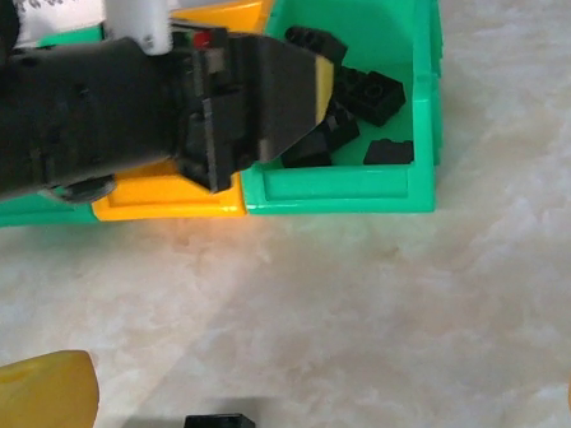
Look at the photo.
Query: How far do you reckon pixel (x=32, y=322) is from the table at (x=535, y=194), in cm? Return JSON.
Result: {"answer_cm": 35.8}
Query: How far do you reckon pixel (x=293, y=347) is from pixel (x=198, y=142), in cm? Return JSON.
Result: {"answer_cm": 14.2}
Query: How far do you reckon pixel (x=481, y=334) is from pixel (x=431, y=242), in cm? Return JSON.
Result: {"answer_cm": 6.4}
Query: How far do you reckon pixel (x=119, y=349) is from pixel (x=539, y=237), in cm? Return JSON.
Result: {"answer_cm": 27.3}
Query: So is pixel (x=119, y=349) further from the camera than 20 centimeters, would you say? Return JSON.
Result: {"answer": true}
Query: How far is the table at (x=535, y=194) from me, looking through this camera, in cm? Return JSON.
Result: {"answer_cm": 29.8}
